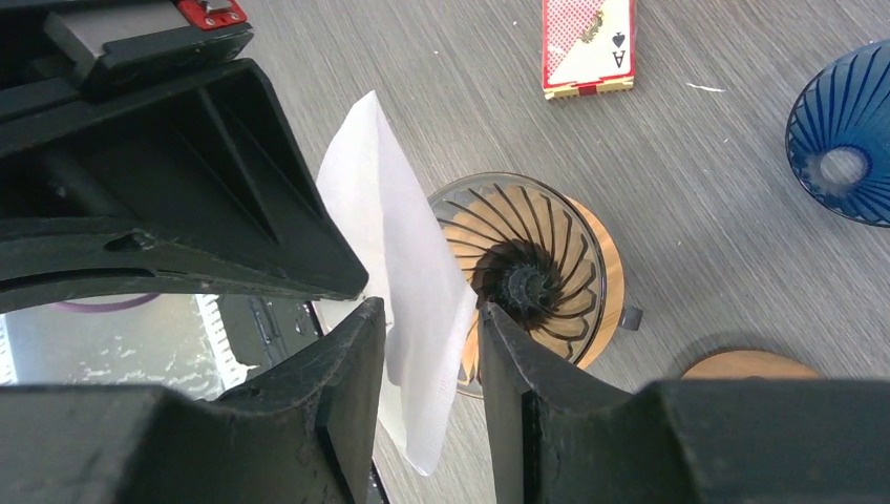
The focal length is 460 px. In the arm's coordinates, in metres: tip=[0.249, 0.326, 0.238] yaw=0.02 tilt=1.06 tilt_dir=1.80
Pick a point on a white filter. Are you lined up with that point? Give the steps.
White filter: at (368, 188)
Spot straight below the gripper: (446, 313)
Offset right in the picture ≈ -0.019 m
Offset up in the picture ≈ 0.042 m
Picture right, in the arm's axes = (cos(yaw), sin(yaw)) = (cos(0.02), sin(0.02)) = (1.000, 0.020)
Picture up, in the arm's axes = (-sin(yaw), cos(yaw)) = (-0.020, 1.000)
Move = offset right × picture right + offset up × picture up = -0.019 × (1.000, 0.020) + 0.042 × (-0.020, 1.000) = (-0.020, 0.042) m
Goal = tip + move = (0.249, 0.326) + (-0.020, 0.042) = (0.229, 0.368) m
Length of the move = √((-0.020)² + 0.042²) = 0.047 m
Lined up (within 0.02 m)? 0.047 ≥ 0.02, so no
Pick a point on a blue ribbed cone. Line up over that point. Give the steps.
Blue ribbed cone: at (839, 121)
Spot straight below the gripper: (446, 313)
Offset right in the picture ≈ 0.189 m
Offset up in the picture ≈ 0.113 m
Picture right, in the arm's axes = (cos(yaw), sin(yaw)) = (cos(0.02), sin(0.02)) = (1.000, 0.020)
Picture up, in the arm's axes = (-sin(yaw), cos(yaw)) = (-0.020, 1.000)
Move = offset right × picture right + offset up × picture up = 0.189 × (1.000, 0.020) + 0.113 × (-0.020, 1.000) = (0.187, 0.117) m
Goal = tip + move = (0.249, 0.326) + (0.187, 0.117) = (0.436, 0.443) m
Length of the move = √(0.187² + 0.117²) = 0.221 m
Lined up already (within 0.02 m)? 0.221 ≥ 0.02, so no
